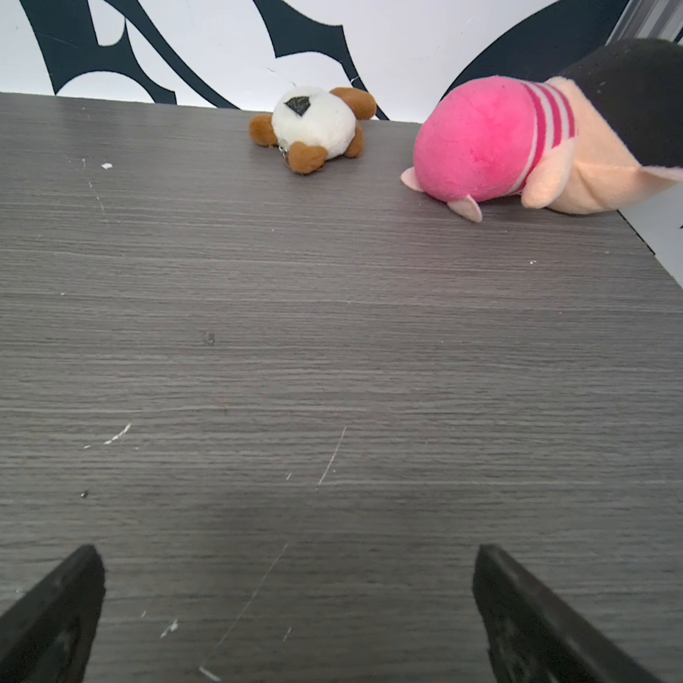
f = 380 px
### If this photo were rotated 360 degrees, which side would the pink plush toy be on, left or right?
Right.

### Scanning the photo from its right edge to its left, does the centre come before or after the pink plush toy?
After.

